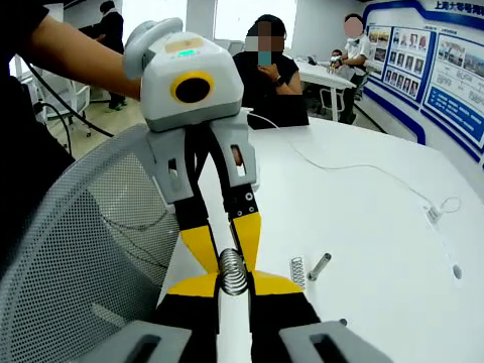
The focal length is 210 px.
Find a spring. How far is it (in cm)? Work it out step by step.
Position in the image: (230, 263)
Opposite edges: (219, 272), (246, 270)
Size in the image = √((246 − 219)² + (272 − 270)²) = 27 px
True size ≈ 1.6 cm
Distance from the camera = focal length × true size ÷ size in the image = 210 × 1.6 ÷ 27 = 12.4 cm
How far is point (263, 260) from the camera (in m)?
0.29
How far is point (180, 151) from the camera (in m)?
0.16
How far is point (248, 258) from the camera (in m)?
0.15
